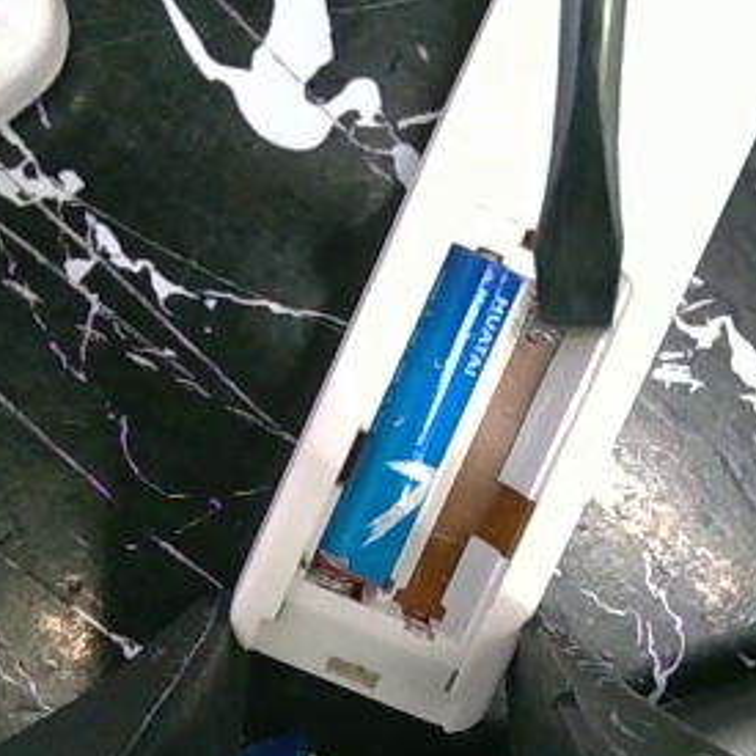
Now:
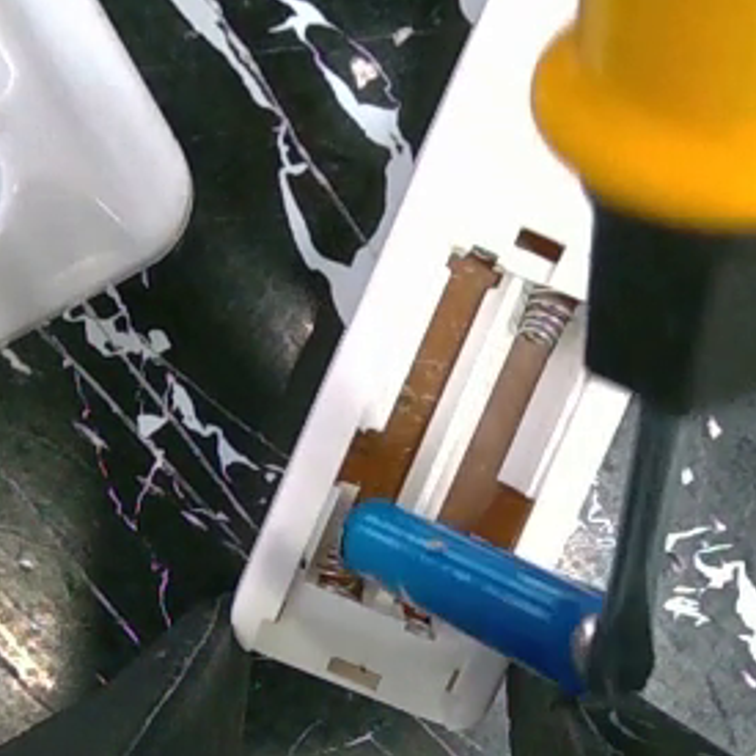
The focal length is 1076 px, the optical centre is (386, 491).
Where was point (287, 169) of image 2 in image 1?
out of view
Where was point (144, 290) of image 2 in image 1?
[44, 129]
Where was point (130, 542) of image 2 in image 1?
[82, 395]
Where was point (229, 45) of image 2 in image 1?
out of view
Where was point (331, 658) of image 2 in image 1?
moved
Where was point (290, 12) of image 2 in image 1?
out of view
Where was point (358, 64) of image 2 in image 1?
out of view
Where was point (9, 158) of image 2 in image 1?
out of view
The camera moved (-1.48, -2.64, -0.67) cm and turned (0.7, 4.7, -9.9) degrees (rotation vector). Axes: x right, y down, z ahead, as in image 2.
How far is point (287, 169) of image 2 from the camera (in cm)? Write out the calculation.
In image 1: out of view, so can't triangulate
Depth by eye ~ 14.3 cm
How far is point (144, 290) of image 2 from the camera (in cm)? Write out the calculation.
In image 1: (44, 129)
Lens distortion: small
With the camera's turn undone = (44, 129) rotated by (-0.7, -4.7, 9.9) degrees = (15, 72)
Shift in y = 72 - 290 = -218 px
Pixels from centre = 72 - 491 = -419 px
Depth = (focal length * move down - pixels from centre * move ahead) / shift = (1076 * (-2.64) - (-419) * (-0.67)) / (-218) = (-2840.64 - 280.73) / (-218) = -3121.37 / (-218) = 14.3 cm
